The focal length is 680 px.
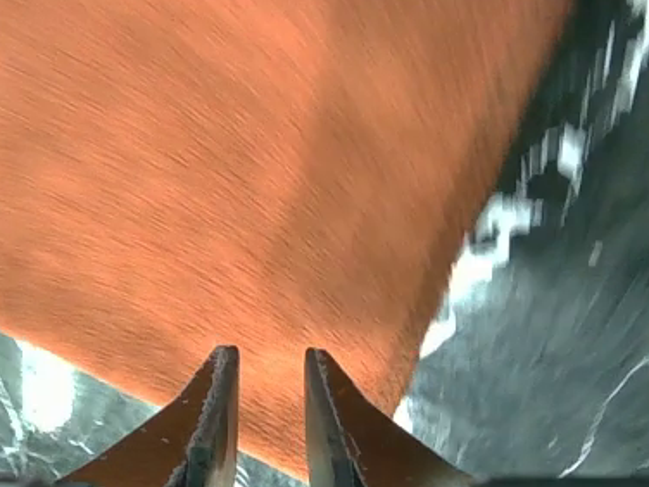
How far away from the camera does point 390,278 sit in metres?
0.170

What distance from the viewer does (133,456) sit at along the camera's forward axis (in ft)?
0.274

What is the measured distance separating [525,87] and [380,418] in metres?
0.079

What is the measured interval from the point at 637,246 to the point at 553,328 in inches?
1.10

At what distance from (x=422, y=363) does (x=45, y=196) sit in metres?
0.117

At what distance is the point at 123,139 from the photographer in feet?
0.591

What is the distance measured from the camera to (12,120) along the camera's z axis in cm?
18.7

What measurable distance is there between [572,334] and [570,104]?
0.182 ft

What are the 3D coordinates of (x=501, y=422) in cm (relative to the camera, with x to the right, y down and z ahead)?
(4.7, 4.8, 18.3)

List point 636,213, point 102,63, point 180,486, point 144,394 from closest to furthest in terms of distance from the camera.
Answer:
point 180,486 → point 636,213 → point 102,63 → point 144,394

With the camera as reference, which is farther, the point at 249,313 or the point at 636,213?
the point at 249,313

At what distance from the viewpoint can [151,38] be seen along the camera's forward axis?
0.166m

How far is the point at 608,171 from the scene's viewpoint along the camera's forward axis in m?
0.147

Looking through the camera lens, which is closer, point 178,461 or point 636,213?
point 178,461

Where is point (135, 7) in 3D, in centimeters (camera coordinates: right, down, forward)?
(-4.6, -5.7, 16.4)

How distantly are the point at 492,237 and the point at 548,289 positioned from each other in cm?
1.8

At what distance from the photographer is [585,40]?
0.138 meters

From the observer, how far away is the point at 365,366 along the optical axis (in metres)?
0.183

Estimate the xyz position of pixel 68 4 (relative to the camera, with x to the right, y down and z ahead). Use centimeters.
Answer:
(-6.5, -6.1, 17.0)

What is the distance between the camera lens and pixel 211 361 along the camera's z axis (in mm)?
133

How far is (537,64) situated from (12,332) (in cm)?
17.0

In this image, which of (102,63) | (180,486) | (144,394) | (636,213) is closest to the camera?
(180,486)
